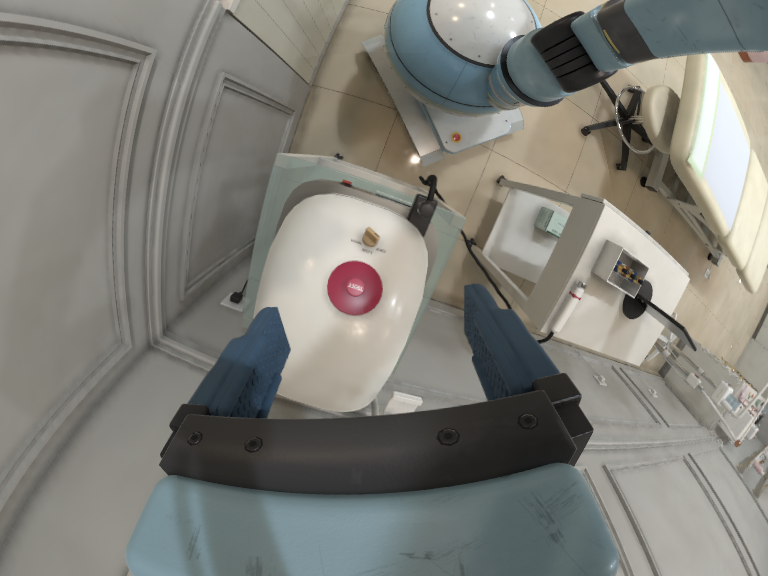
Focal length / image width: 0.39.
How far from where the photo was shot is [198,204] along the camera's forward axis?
68.4cm

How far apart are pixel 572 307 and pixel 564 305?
0.024m

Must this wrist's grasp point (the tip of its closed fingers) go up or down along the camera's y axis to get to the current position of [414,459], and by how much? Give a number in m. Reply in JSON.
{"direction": "down", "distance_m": 0.017}

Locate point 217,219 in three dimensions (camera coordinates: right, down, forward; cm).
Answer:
(-52.9, -21.8, 83.5)

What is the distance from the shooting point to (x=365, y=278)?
483mm

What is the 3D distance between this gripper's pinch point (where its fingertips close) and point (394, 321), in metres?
0.347

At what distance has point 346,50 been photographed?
3.696 feet

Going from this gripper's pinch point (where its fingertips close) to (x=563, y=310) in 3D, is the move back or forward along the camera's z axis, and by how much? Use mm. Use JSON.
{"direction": "forward", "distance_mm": 564}

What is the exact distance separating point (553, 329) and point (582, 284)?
0.149m

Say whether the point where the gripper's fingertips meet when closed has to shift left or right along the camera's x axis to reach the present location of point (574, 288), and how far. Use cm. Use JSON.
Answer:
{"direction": "right", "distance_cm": 51.9}

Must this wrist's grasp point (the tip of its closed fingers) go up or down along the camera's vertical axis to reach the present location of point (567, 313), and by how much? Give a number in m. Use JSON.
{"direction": "down", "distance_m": 0.053}

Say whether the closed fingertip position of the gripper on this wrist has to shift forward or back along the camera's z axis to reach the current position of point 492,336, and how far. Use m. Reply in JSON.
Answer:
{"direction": "back", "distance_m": 0.050}

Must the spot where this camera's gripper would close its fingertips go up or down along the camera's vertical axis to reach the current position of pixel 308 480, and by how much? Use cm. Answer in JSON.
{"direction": "down", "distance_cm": 2.1}

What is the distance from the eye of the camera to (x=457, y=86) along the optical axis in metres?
0.680

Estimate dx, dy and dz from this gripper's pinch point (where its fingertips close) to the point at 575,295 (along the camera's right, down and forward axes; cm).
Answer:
(51.8, 0.4, 53.7)

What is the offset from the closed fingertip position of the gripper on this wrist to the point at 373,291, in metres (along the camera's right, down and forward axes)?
(-0.011, -0.011, 0.328)

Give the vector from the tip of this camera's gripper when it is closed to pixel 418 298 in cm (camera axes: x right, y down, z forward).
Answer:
(6.9, 0.3, 38.9)

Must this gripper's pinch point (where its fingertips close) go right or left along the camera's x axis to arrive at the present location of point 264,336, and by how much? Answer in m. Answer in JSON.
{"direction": "left", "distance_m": 0.047}

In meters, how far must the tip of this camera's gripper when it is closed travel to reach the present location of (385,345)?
0.350

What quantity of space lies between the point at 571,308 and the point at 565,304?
2.1 cm
